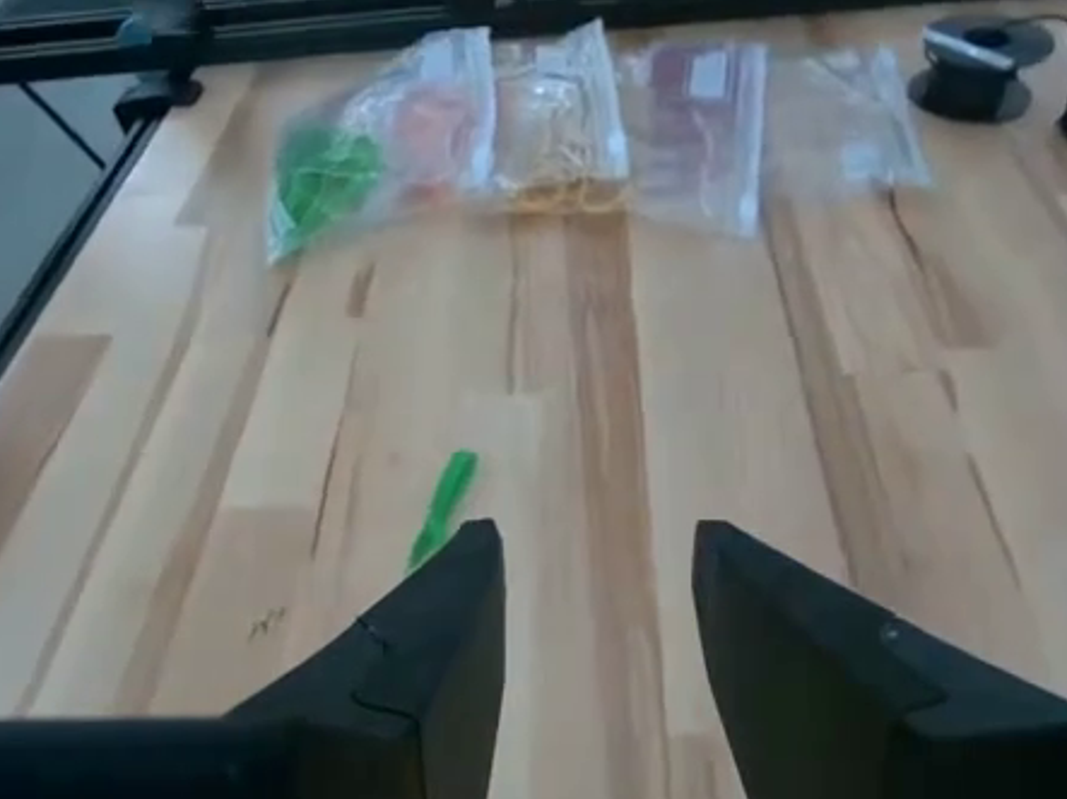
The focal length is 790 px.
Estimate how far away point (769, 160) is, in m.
0.443
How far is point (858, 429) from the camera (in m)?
0.321
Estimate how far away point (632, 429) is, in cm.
33.4
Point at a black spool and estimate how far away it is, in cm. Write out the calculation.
Pixel: (967, 90)
Endpoints: (925, 47), (1023, 82)
Apparent size = √((1023 − 925)² + (82 − 47)²) = 104 px
True size ≈ 5.7 cm
Distance from the camera = focal length × true size / apparent size = 790 × 5.7 / 104 = 43.3 cm
